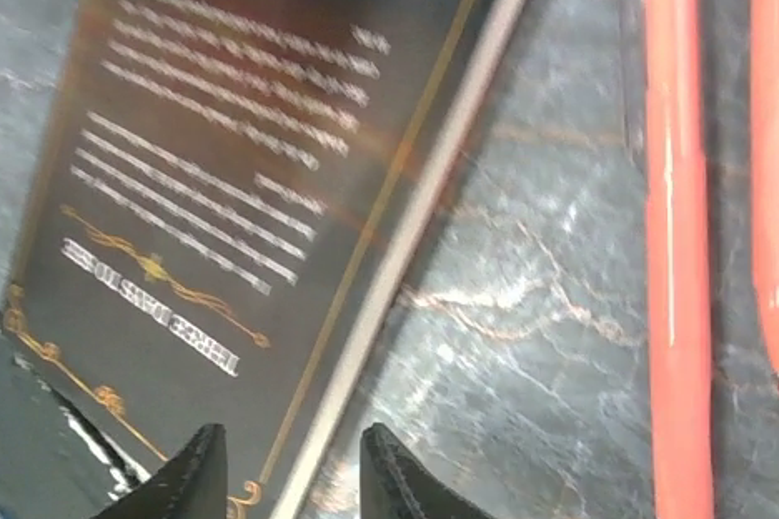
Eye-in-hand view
how much to nudge the hand left or right for the pen located at column 679, row 288
7.9 centimeters right
In the approach direction, what's the distance between the fingertips and the pen located at column 679, row 288?
About 2.1 centimeters
